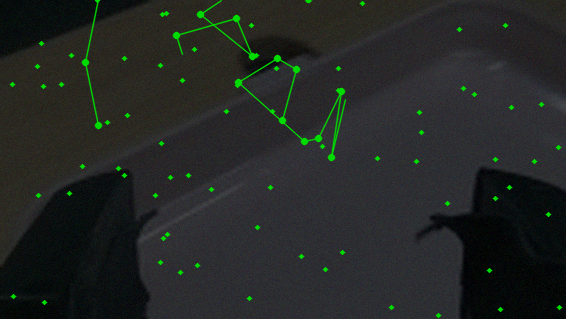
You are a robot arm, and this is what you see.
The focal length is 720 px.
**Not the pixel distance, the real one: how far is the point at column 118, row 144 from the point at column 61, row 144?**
1.1in.

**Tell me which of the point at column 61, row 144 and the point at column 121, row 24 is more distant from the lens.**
The point at column 121, row 24.

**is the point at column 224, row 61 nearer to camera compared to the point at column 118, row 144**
No.

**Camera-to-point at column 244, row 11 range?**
17.6in.

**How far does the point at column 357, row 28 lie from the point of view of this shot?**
18.0in.

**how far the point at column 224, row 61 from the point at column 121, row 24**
2.5in.

